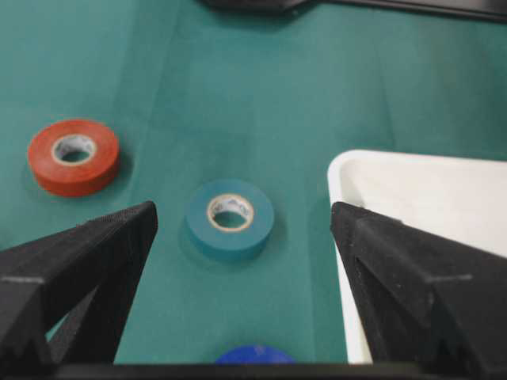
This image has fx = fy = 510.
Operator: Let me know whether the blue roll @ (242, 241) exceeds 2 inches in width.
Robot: Yes
